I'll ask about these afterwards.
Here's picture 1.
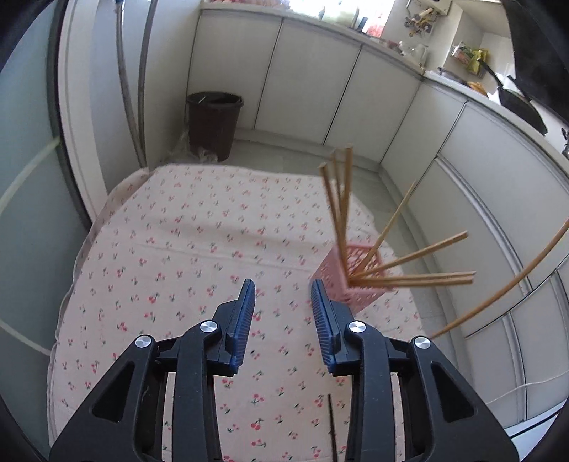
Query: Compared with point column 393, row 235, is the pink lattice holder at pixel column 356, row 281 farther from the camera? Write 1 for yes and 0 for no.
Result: 0
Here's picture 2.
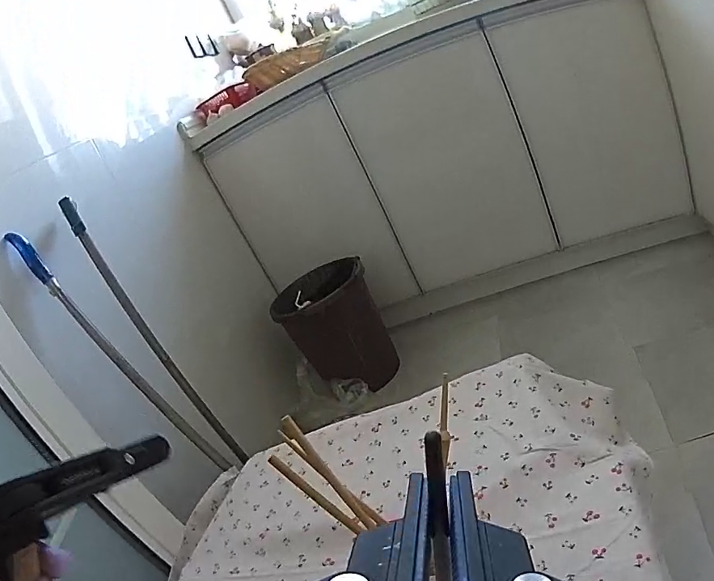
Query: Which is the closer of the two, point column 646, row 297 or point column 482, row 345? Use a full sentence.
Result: Of point column 646, row 297 and point column 482, row 345, the lower depth value goes to point column 646, row 297.
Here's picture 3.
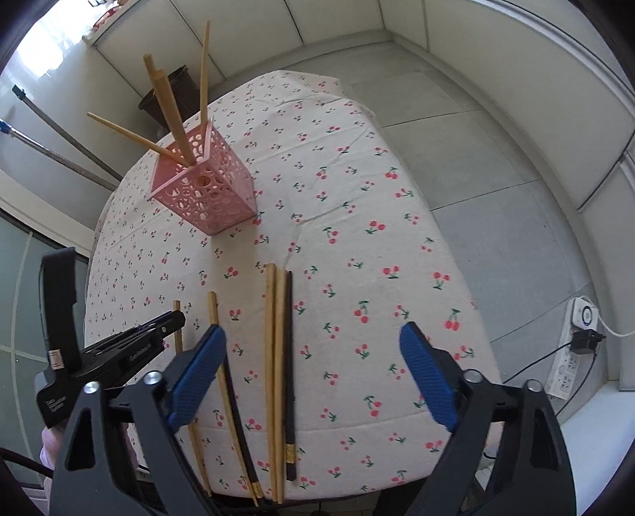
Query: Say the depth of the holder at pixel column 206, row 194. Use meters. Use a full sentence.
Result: The image puts the holder at pixel column 206, row 194 at a depth of 0.212 m.
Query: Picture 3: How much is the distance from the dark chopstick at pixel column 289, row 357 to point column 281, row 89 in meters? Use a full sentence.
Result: Between the dark chopstick at pixel column 289, row 357 and point column 281, row 89, the distance is 0.407 m.
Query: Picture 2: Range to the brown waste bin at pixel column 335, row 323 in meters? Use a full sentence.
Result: The distance from the camera to the brown waste bin at pixel column 335, row 323 is 1.157 m.
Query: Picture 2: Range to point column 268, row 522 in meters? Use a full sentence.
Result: The depth at point column 268, row 522 is 0.620 m.
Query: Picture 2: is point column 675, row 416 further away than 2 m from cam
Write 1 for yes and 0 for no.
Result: 0
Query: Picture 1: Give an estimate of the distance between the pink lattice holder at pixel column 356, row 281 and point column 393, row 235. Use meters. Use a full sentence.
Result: The 3D distance between the pink lattice holder at pixel column 356, row 281 and point column 393, row 235 comes to 0.781 m.
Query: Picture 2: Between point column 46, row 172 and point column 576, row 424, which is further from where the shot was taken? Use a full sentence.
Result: Of point column 576, row 424 and point column 46, row 172, the one with the larger depth is point column 46, row 172.
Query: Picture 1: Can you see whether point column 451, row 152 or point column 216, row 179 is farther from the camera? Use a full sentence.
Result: Of point column 451, row 152 and point column 216, row 179, the more remote from the camera is point column 451, row 152.
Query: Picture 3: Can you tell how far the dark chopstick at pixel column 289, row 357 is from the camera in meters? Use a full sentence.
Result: The camera's distance to the dark chopstick at pixel column 289, row 357 comes out to 0.199 m.
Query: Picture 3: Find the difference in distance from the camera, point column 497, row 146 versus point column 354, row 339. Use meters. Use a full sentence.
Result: With point column 354, row 339 set to zero depth, point column 497, row 146 sits at 0.279 m.
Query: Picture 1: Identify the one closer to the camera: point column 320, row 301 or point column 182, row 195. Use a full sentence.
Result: From the camera's viewpoint, the closer of point column 320, row 301 and point column 182, row 195 is point column 320, row 301.
